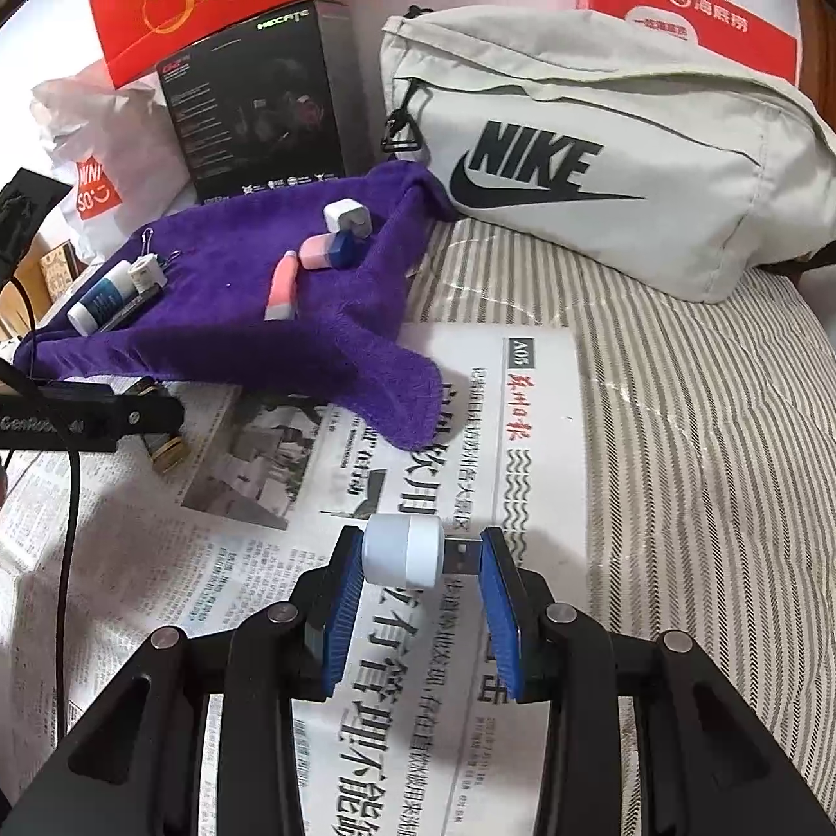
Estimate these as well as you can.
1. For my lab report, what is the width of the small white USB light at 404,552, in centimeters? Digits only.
2.3
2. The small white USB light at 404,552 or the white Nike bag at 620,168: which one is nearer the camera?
small white USB light
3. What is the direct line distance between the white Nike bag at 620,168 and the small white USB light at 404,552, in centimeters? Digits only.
23.5
